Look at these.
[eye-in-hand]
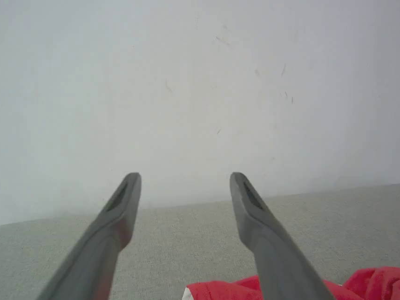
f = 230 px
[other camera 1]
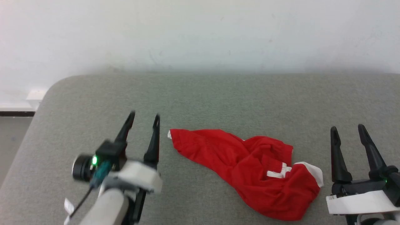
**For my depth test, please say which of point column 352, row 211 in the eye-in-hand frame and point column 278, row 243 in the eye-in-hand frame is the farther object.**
point column 352, row 211 in the eye-in-hand frame

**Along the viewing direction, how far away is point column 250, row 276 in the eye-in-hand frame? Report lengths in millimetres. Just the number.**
296

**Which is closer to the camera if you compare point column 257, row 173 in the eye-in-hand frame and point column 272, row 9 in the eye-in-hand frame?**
point column 272, row 9 in the eye-in-hand frame

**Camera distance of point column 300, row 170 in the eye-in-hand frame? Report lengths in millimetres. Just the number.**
631

